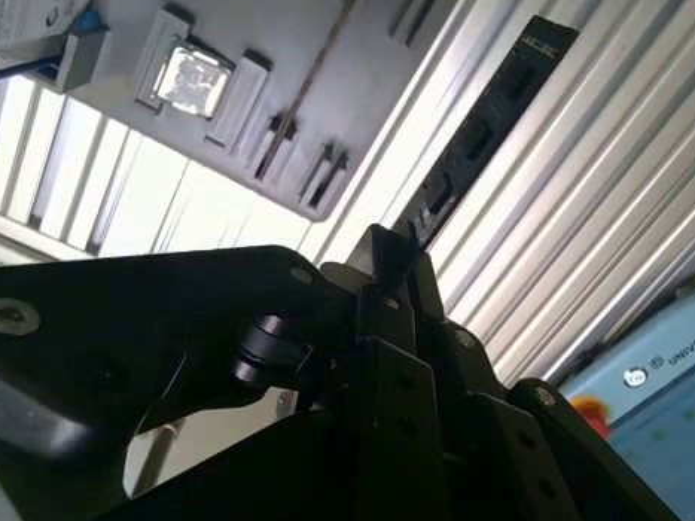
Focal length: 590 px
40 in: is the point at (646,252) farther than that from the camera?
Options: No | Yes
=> No
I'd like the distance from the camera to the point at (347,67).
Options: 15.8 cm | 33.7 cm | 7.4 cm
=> 33.7 cm
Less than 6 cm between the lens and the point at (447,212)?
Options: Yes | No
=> No
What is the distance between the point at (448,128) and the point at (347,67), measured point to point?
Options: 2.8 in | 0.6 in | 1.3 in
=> 2.8 in
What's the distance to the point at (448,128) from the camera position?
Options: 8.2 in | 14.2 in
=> 14.2 in
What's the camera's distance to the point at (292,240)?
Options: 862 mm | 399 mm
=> 399 mm
